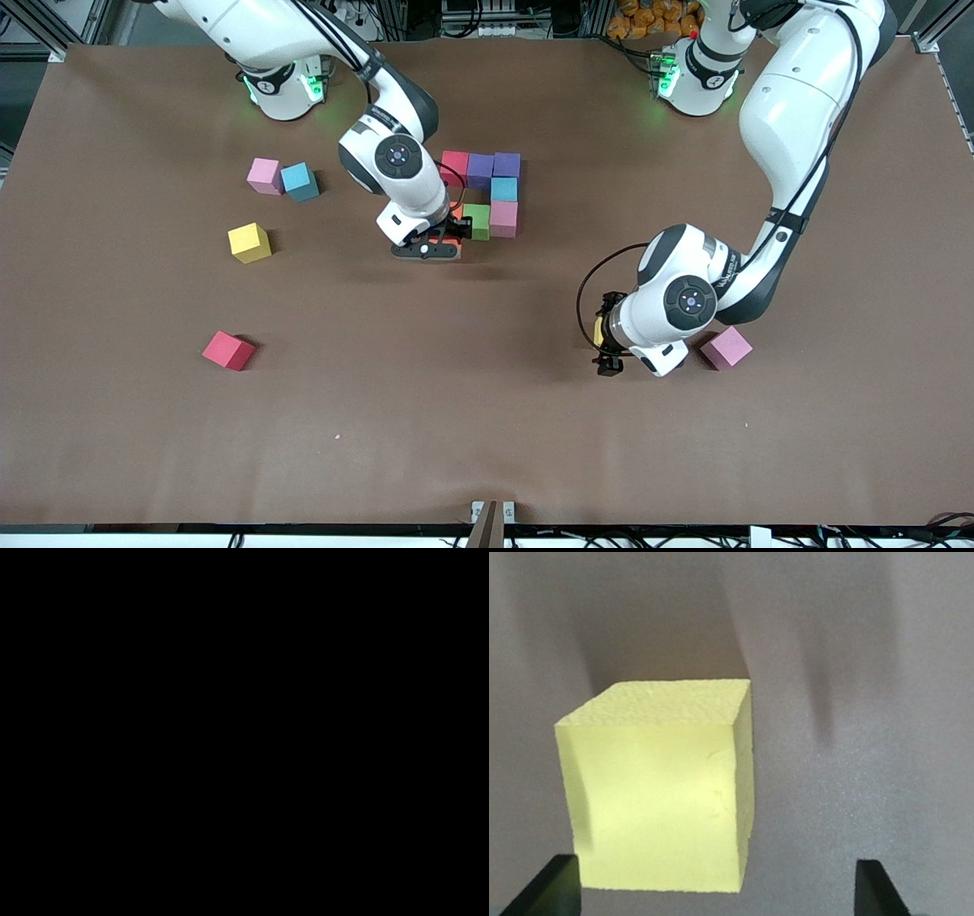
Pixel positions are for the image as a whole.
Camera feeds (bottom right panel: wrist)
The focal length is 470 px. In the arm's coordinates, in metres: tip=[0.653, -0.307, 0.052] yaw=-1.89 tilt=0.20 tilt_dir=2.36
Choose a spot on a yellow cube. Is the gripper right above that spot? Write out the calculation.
Yellow cube: at (661, 787)
Spot straight below the gripper: (718, 883)
Error right in the picture ~ -0.017 m
Error up in the picture ~ 0.038 m
Picture right, in the arm's axes = (cos(yaw), sin(yaw)) = (cos(-1.89), sin(-1.89)) = (-0.314, -0.949)
Picture up, in the arm's axes = (-sin(yaw), cos(yaw)) = (0.949, -0.314)
Move = error right * picture right + error up * picture up = -0.017 * (-0.314, -0.949) + 0.038 * (0.949, -0.314) = (0.041, 0.004) m
New position = tip + move = (0.653, -0.307) + (0.041, 0.004) = (0.694, -0.303) m
Distance to move = sqrt(0.041**2 + 0.004**2) = 0.041 m
Lined up (within 0.02 m)? 0.041 >= 0.02, so no
